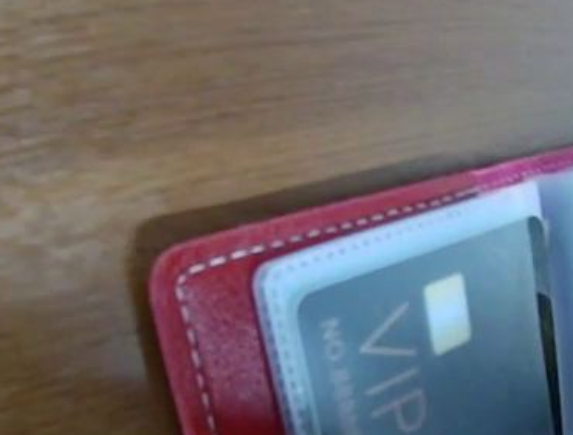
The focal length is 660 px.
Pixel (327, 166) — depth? approximately 98 mm
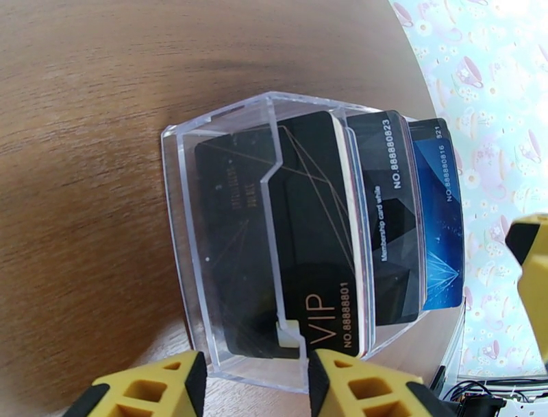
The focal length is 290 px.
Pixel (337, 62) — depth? approximately 201 mm
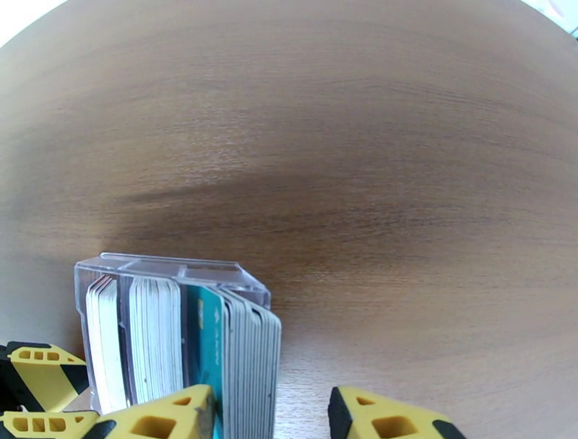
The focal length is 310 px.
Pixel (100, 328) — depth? approximately 106 mm
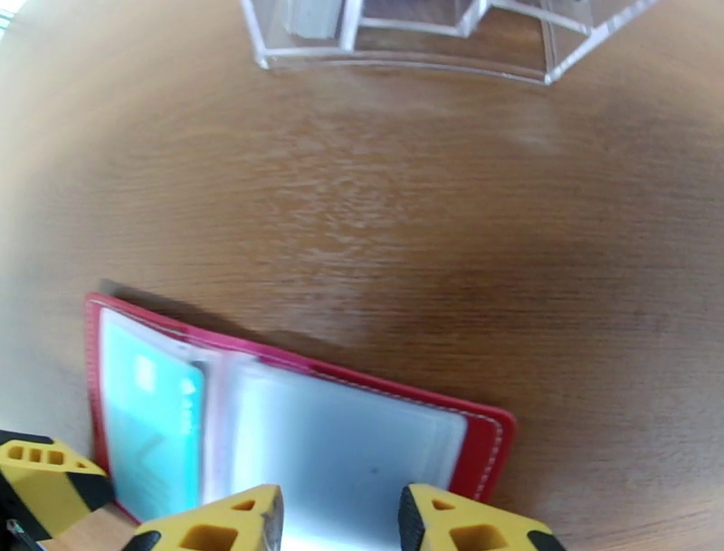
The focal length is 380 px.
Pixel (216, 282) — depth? approximately 117 mm
